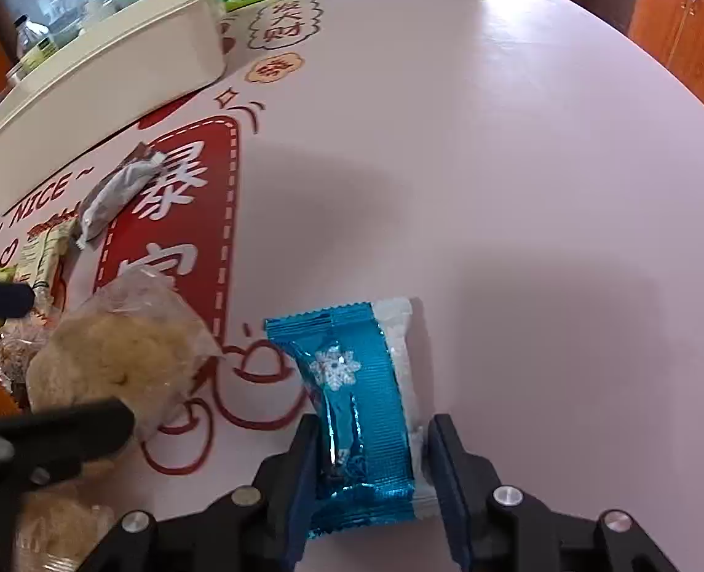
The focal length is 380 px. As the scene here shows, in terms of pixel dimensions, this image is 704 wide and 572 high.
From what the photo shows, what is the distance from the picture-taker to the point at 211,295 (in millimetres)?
165

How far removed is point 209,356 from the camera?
13.6cm

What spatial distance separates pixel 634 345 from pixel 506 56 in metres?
0.253

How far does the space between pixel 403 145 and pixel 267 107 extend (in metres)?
0.108

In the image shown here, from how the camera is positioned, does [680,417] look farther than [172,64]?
No

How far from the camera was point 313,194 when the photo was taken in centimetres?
18.8

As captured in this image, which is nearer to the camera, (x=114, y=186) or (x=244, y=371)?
(x=244, y=371)

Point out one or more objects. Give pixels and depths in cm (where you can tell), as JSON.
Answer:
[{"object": "grey wrapper", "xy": [112, 202], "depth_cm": 20.1}, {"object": "long cream box", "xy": [90, 87]}, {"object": "pink tablecloth", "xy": [588, 224], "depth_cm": 15.9}, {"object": "crinkled blue foil snack packet", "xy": [362, 395], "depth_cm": 10.8}, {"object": "smooth pale pink table", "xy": [558, 210], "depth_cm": 16.5}]

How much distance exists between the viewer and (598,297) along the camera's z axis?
5.48 inches

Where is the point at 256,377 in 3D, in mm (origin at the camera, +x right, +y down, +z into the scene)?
(-38, 36, 142)

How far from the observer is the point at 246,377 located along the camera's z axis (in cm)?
14.2

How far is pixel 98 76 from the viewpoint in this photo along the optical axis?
0.219 meters

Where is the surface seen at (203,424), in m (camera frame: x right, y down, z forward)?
(-0.060, 0.053, 0.135)

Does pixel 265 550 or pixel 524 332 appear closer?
pixel 265 550

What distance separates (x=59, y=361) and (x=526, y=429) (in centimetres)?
19.0

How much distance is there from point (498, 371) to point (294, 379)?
0.078m

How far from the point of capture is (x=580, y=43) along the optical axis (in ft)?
0.894

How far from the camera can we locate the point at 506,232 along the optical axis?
16.2 cm
